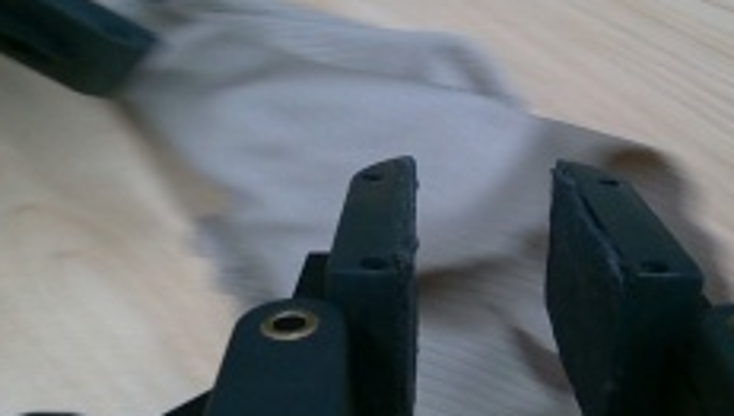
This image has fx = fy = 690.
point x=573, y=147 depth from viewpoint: 20 cm
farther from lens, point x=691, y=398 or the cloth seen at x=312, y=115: the cloth seen at x=312, y=115
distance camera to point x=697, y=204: 19 cm
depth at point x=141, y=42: 17 cm
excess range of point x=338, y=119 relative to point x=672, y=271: 14 cm
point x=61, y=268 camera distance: 19 cm
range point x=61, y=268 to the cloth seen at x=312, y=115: 8 cm
